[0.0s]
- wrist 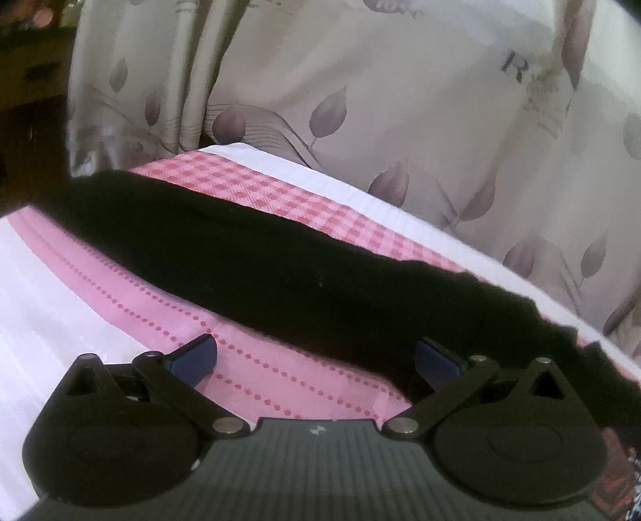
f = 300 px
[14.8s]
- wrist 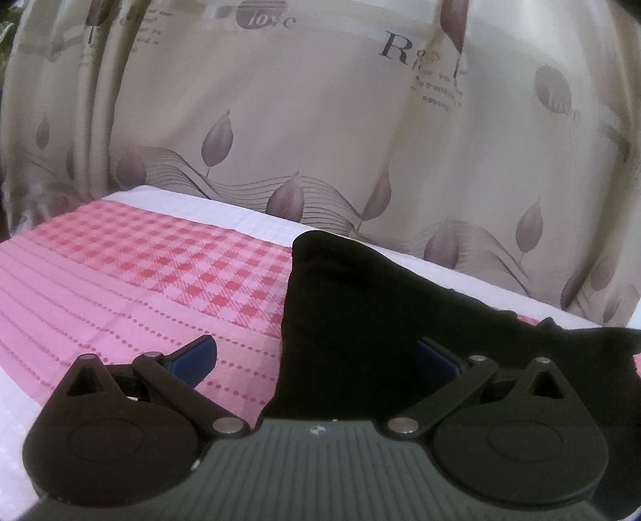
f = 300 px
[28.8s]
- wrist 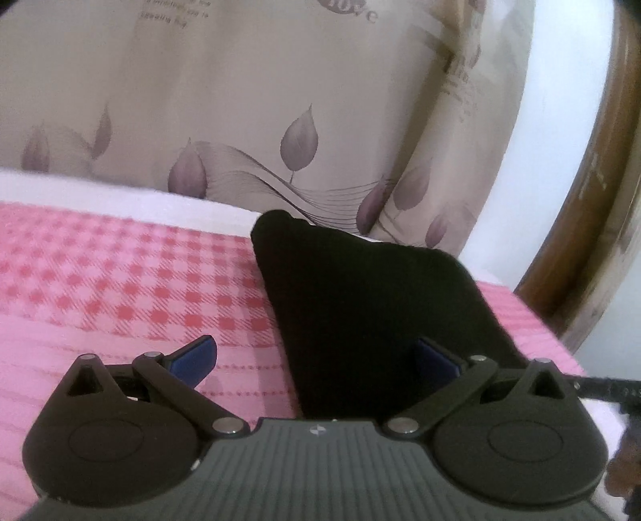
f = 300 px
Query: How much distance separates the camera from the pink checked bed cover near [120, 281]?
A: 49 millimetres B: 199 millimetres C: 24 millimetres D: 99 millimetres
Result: B
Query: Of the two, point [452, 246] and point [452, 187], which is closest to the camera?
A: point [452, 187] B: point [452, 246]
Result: A
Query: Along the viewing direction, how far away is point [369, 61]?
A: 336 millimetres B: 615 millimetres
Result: A
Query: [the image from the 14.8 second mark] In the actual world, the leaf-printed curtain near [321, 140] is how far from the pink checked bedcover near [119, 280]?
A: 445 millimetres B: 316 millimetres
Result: B
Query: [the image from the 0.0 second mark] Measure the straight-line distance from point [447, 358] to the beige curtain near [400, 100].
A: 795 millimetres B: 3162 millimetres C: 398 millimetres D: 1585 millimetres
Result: C
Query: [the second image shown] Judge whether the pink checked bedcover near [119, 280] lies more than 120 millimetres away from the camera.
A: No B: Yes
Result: B
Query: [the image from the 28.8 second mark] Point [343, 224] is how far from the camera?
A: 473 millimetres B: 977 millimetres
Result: A
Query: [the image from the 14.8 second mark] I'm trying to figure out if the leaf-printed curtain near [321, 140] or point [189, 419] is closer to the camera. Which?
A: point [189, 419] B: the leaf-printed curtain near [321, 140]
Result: A
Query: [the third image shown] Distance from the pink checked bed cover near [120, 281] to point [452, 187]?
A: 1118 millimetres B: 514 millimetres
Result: B
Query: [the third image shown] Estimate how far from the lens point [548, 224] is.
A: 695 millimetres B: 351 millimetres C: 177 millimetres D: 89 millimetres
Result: A
